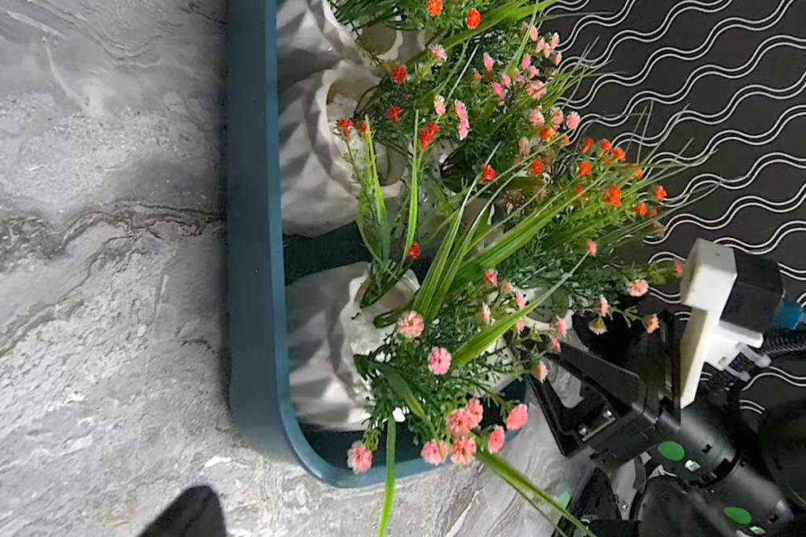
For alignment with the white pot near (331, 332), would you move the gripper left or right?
Left.
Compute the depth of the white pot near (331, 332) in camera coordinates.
About 288 mm.
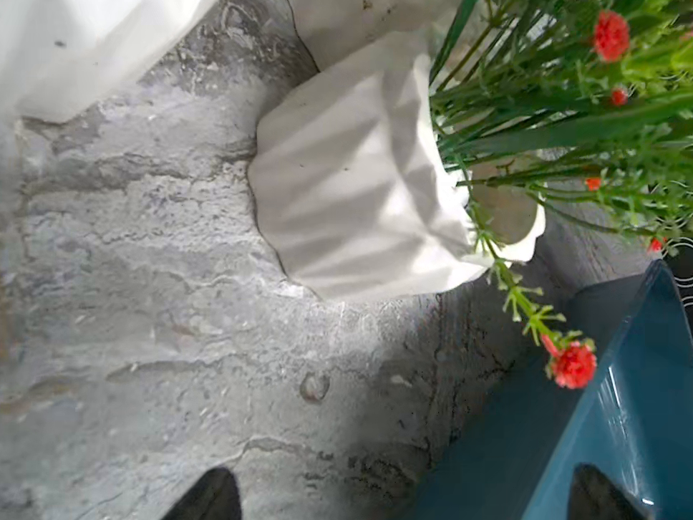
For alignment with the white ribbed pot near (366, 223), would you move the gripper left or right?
Left.
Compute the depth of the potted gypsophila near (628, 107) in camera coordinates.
About 115 mm.
